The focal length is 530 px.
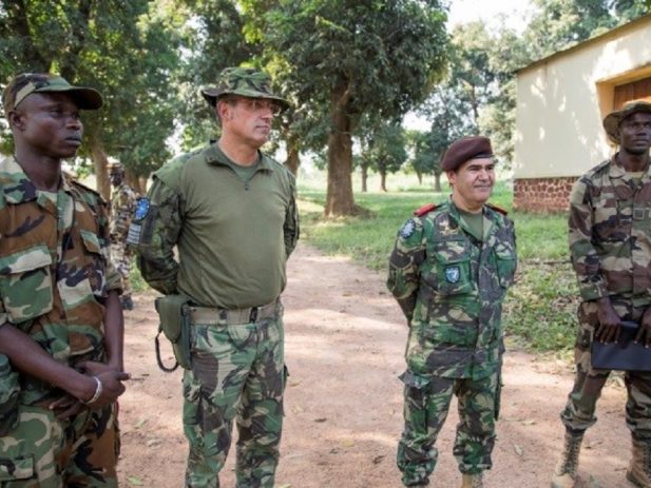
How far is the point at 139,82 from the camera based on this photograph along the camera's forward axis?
1660 cm

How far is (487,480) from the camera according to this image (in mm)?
3269

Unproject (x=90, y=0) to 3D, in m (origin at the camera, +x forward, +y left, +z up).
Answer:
(12.08, 5.32, 5.51)

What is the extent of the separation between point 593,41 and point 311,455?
45.8 ft

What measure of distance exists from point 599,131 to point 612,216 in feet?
40.7

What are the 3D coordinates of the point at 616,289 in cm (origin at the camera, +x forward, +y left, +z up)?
(301, -164, -25)

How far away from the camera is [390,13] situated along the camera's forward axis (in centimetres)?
1527

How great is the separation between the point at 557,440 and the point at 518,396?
705 millimetres

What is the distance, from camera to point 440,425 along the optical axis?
2801mm

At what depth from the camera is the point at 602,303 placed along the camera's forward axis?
2964 mm

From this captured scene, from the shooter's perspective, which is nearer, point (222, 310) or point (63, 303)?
point (63, 303)

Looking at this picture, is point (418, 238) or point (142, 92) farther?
point (142, 92)

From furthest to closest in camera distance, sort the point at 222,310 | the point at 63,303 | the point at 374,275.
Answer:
the point at 374,275
the point at 222,310
the point at 63,303

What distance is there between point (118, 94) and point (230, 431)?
48.5 feet

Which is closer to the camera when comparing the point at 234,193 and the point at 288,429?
the point at 234,193

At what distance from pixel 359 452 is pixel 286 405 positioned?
3.00 ft

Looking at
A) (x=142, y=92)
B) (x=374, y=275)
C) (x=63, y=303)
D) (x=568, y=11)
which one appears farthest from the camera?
(x=568, y=11)

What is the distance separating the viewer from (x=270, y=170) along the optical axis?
8.95ft

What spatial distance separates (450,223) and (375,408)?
208 centimetres

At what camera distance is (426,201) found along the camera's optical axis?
2805cm

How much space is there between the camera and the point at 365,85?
50.5ft

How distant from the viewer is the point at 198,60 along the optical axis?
69.2 ft

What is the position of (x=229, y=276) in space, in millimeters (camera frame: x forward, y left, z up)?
(2513, 451, -154)
